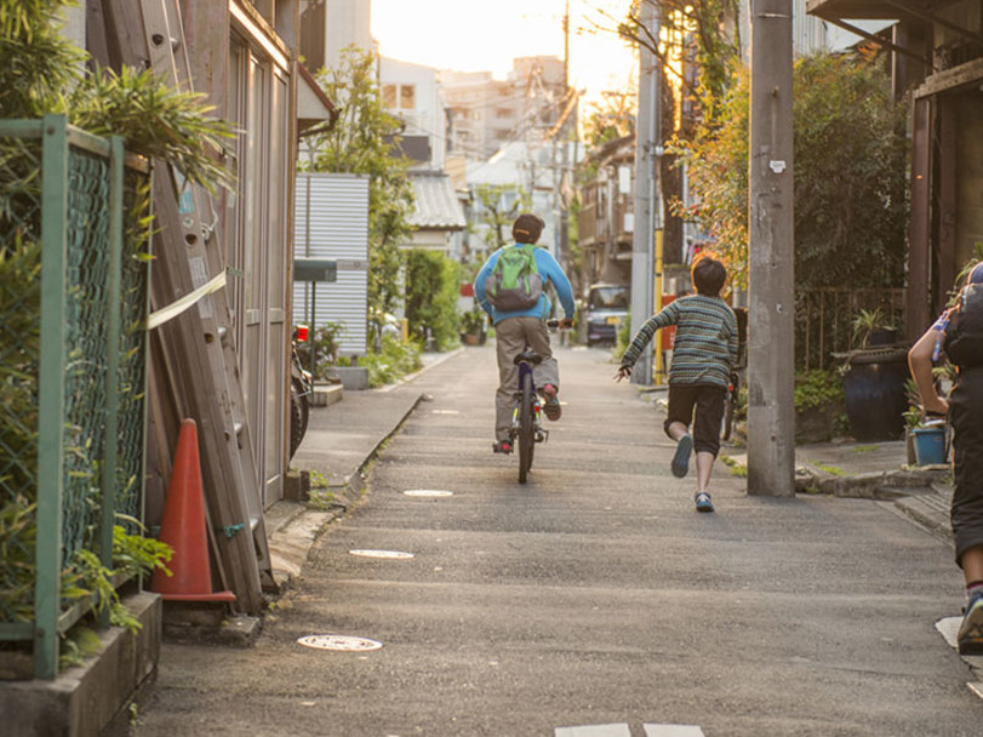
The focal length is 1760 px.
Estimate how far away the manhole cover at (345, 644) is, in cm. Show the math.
Edge pixels: (296, 640), (383, 645)
True size ≈ 36.8 cm
Size in pixels = √((383 - 296)² + (645 - 640)²) = 87 px
Distance from the camera = focal length × true size / size in pixels = 1760 × 36.8 / 87 = 744.5 cm
